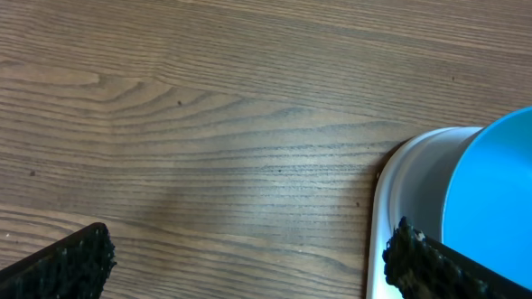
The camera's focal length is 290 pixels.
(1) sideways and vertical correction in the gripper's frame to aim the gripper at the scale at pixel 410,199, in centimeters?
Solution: 10.4 cm to the right / 5.1 cm down.
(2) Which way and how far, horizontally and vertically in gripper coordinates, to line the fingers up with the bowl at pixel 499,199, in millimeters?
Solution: 180 mm to the right / 63 mm down.
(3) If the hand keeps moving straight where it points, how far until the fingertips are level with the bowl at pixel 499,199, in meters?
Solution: Around 0.102 m.
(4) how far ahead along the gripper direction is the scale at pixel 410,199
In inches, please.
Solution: Around 3.4 in.
